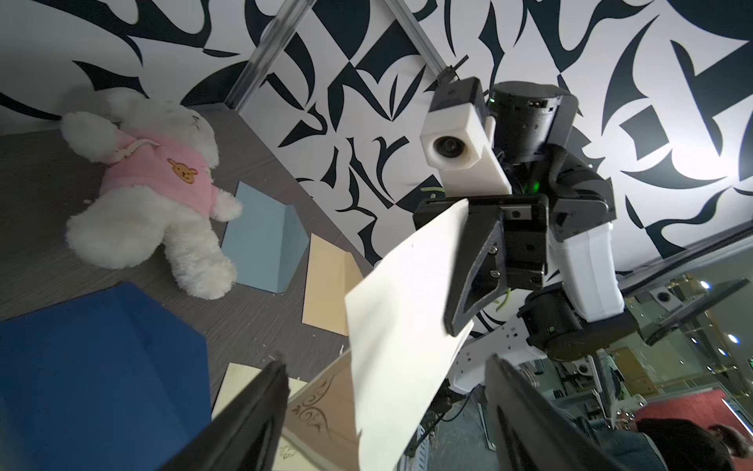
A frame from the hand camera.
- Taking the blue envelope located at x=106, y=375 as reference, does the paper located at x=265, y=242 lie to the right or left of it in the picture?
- Right
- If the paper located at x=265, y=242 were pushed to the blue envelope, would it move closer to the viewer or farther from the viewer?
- Closer
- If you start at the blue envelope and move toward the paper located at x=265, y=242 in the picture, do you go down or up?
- Up
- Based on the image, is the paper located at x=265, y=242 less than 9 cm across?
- Nope
